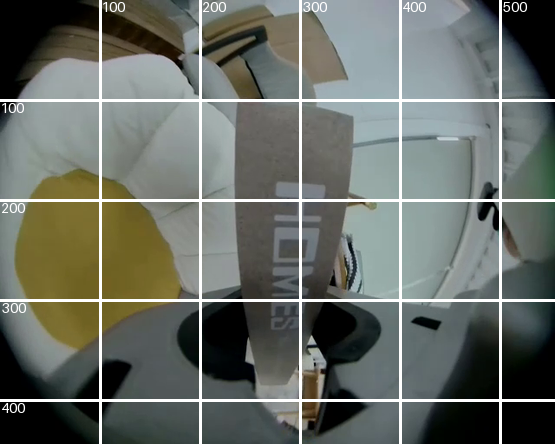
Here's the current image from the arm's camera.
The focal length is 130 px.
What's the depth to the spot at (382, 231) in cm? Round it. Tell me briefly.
It's roughly 95 cm from the lens.
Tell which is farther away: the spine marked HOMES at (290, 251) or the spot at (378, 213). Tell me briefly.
The more distant is the spot at (378, 213).
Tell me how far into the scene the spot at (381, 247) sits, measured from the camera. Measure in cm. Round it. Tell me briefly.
Close to 102 cm.
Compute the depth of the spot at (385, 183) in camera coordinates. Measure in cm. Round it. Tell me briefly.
I'd estimate 80 cm.
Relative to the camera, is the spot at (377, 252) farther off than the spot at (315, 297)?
Yes.
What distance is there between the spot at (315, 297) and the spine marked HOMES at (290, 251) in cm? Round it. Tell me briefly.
~4 cm
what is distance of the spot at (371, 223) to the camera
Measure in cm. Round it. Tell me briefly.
The spot at (371, 223) sits about 94 cm away.
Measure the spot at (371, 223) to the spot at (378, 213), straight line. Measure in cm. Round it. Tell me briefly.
Somewhere around 10 cm.
